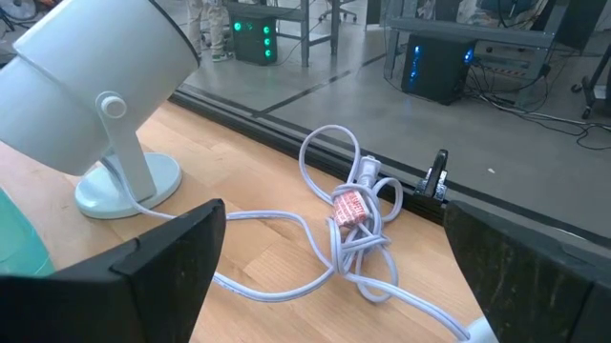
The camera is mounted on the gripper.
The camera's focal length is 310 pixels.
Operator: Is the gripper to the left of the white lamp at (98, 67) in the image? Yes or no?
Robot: no
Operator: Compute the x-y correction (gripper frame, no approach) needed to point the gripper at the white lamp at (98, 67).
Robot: Shift 170 mm left and 49 mm up.
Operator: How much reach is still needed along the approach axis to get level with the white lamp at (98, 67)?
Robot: 153 mm along the approach axis.
